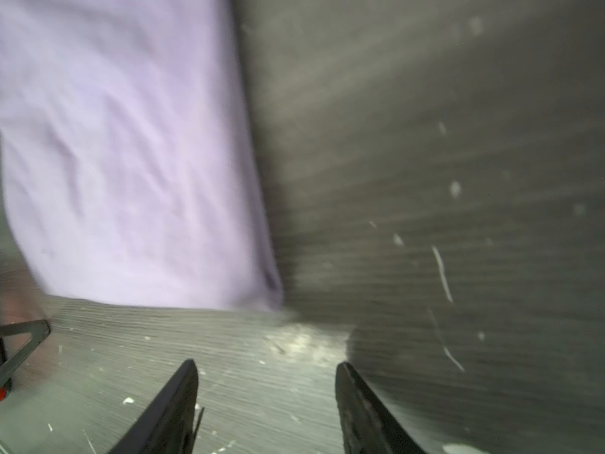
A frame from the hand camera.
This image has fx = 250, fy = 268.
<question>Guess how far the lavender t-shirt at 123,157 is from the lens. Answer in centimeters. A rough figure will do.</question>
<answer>10 cm</answer>
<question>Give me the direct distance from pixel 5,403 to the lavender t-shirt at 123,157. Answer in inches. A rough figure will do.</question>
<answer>21 in</answer>
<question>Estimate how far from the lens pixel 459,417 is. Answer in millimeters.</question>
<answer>90 mm</answer>
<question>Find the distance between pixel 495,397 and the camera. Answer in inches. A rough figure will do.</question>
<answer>3 in</answer>
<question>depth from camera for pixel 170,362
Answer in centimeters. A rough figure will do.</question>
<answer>15 cm</answer>
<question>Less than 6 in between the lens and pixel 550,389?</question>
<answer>Yes</answer>
